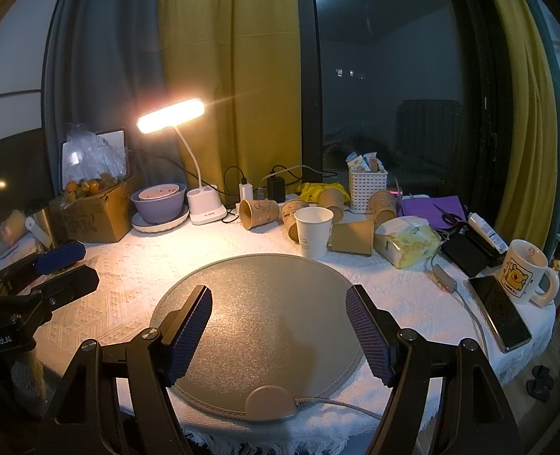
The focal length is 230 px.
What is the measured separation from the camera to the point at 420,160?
79.4 cm

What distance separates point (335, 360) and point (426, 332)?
134 millimetres

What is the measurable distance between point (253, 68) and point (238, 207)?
0.378 meters

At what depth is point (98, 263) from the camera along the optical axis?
401 millimetres

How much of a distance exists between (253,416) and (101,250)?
525 millimetres

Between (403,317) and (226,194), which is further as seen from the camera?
(226,194)

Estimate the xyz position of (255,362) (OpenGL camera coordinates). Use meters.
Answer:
(-0.028, -0.156, -0.232)

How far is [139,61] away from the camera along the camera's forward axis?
1.442 ft

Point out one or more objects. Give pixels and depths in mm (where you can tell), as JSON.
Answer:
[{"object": "mug", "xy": [525, 277]}, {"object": "round gray mat", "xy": [267, 310], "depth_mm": 310}, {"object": "white tablecloth", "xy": [125, 277], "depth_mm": 374}, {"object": "lamp", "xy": [172, 120], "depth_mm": 419}, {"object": "white cup", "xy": [314, 231], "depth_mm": 398}]

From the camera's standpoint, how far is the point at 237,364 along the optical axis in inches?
9.03

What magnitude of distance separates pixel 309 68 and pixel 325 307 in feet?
2.035

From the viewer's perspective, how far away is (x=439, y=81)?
0.655 m

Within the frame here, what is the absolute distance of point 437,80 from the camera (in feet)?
2.141

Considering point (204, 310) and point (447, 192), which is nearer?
point (204, 310)

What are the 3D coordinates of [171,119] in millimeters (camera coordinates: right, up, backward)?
(-231, 230, -415)

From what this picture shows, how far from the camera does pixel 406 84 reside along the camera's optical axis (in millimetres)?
640

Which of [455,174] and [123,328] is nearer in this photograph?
[123,328]

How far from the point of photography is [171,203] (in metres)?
0.547
